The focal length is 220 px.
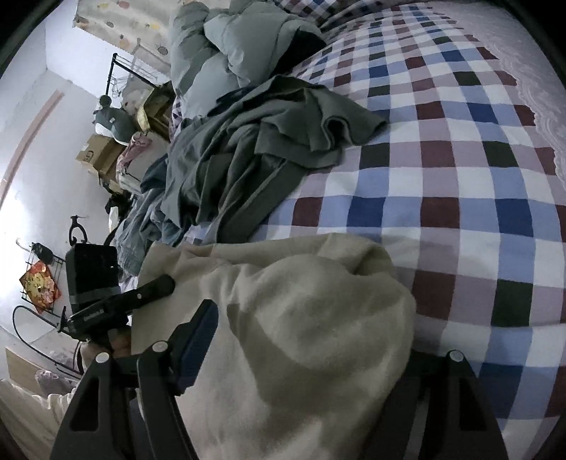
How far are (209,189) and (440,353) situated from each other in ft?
0.767

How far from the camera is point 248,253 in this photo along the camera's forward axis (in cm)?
15.4

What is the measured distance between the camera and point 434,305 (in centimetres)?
8.3

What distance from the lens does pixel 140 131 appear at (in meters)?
1.186

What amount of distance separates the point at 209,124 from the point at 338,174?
22.1 cm

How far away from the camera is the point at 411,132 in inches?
4.92

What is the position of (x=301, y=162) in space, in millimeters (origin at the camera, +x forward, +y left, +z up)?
(175, -19, 71)

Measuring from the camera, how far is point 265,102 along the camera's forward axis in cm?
21.3

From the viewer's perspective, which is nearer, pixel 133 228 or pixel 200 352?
pixel 200 352

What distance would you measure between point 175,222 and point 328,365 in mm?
268

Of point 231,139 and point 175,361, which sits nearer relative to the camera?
point 175,361

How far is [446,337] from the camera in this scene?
70mm

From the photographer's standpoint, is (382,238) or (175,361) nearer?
(175,361)

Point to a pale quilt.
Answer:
(219,53)

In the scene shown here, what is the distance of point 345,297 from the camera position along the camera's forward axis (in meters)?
0.076

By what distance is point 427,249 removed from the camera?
97mm

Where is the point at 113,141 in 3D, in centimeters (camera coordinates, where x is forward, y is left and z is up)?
(124.1, 135.8, 85.9)

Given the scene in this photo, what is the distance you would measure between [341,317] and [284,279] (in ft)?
0.103
